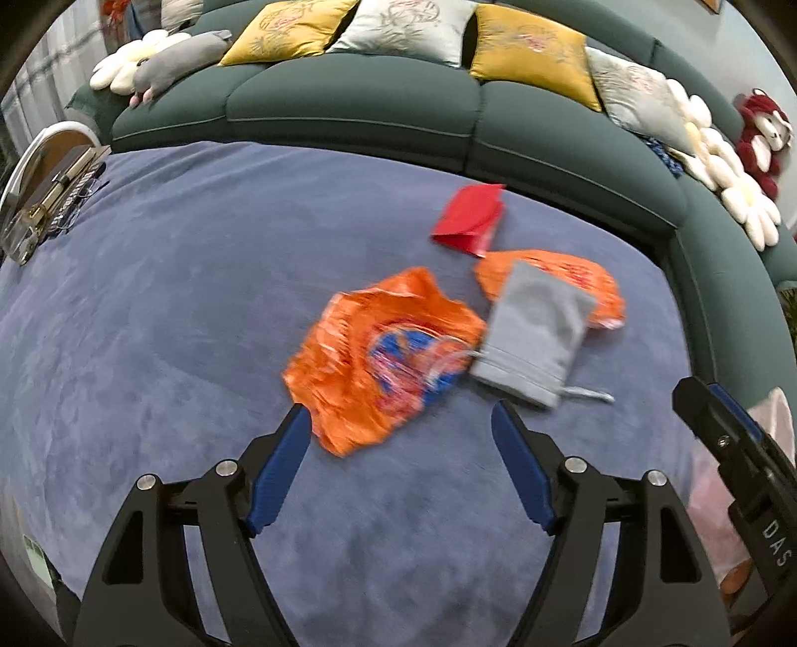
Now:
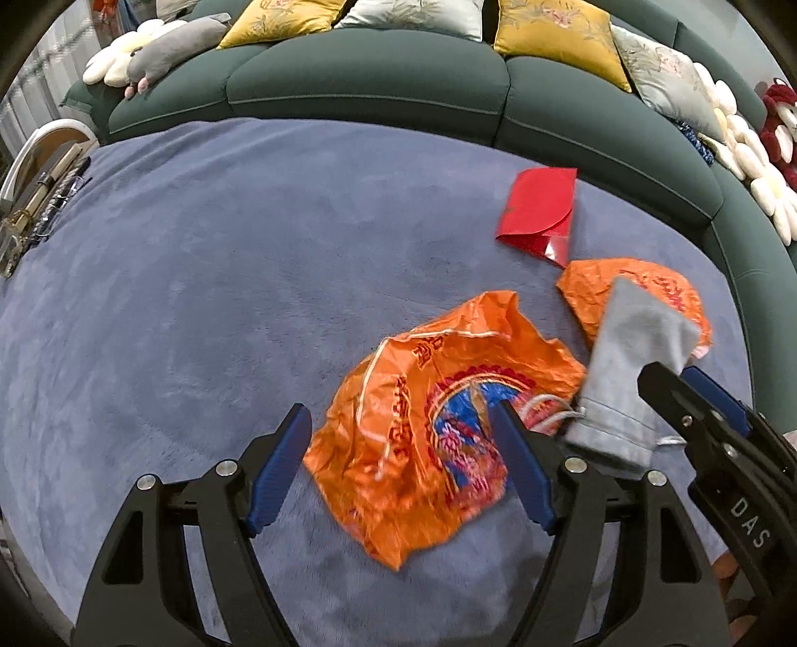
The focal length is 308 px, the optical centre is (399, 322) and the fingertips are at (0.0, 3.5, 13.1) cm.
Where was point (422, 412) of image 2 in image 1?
[361, 340]
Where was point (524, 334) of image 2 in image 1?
[435, 297]
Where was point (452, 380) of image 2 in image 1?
[383, 325]
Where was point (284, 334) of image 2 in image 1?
[273, 299]
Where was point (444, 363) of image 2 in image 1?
[378, 313]
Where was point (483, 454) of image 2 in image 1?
[405, 375]
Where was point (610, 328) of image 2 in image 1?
[507, 295]
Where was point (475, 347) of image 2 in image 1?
[401, 305]
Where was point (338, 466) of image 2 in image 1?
[306, 376]
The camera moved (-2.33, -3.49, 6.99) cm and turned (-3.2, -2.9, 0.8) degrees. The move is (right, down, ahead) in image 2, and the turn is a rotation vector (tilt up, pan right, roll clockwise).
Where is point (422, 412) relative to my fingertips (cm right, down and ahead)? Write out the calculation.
Same point in image 1: (361, 340)
Lens distortion: small
Corrected for the turn = (361, 340) rotated by (3.2, 2.9, -0.8) degrees = (377, 323)
Disparity in y = 323 - 412 = -89 px
Pixels from centre = 323 - 322 = 1 px
Depth = (focal length × move down - pixels from centre × move ahead) / disparity = (308 × (-3.49) - 1 × 6.99) / (-89) = (-1074.92 - 6.99) / (-89) = -1081.91 / (-89) = 12.2 cm
Right of the camera ≈ 0.9 cm
Down from the camera ≈ 3.7 cm
From the fingertips = (right, down, depth) - fingertips = (0.9, 3.7, 12.2) - (0.0, 3.5, 13.1) = (0.9, 0.2, -0.9) cm
Between the fingers? yes
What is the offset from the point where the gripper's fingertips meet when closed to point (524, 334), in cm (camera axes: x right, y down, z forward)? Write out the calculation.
Same point in image 1: (435, 297)
Lens distortion: too large to triangulate
Depth by eye ≈ 13.4 cm
Right of the camera ≈ 5.8 cm
Down from the camera ≈ 0.6 cm
From the fingertips = (right, down, depth) - fingertips = (5.8, 0.6, 13.4) - (0.0, 3.5, 13.1) = (5.8, -2.9, 0.3) cm
Between the fingers? no
